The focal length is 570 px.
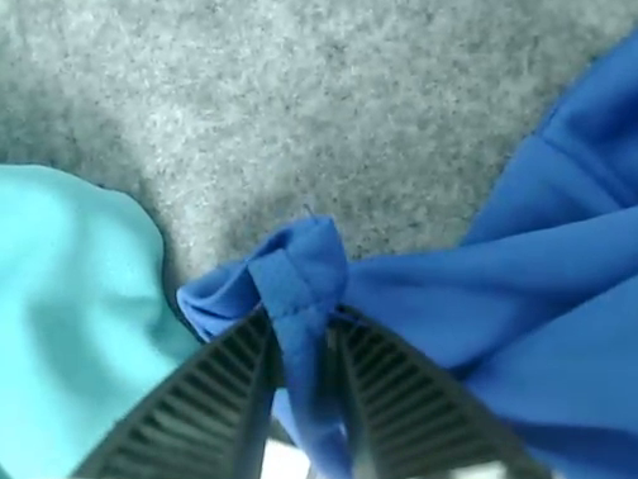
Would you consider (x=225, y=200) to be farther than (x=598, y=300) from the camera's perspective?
Yes

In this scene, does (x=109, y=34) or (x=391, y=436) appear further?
(x=109, y=34)

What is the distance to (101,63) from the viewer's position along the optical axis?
14.5 cm

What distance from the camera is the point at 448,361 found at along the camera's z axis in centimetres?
13.0

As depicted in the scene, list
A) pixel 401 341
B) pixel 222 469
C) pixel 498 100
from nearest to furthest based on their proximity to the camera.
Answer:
1. pixel 222 469
2. pixel 401 341
3. pixel 498 100

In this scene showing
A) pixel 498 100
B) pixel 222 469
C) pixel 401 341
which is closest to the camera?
pixel 222 469

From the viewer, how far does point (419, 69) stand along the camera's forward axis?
134 mm

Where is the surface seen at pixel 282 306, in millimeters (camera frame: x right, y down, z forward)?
(-7, 14, 119)

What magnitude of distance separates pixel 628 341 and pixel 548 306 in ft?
0.057

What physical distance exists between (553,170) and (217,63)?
0.274 ft

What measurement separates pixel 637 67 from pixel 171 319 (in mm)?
121

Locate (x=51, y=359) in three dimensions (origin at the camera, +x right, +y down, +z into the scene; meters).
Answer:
(-0.057, 0.025, 0.125)

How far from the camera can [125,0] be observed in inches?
5.56

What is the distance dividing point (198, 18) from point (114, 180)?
46 millimetres

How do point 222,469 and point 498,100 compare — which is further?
point 498,100

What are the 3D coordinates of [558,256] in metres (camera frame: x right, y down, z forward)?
(0.052, 0.004, 0.122)

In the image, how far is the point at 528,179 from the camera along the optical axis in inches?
5.01

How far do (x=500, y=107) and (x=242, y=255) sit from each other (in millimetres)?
73

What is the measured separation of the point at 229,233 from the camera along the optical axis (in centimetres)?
14.7

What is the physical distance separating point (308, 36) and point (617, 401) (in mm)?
108

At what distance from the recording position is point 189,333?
0.485 feet

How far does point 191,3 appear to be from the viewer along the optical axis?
0.456 feet

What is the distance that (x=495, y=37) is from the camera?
13.0 centimetres
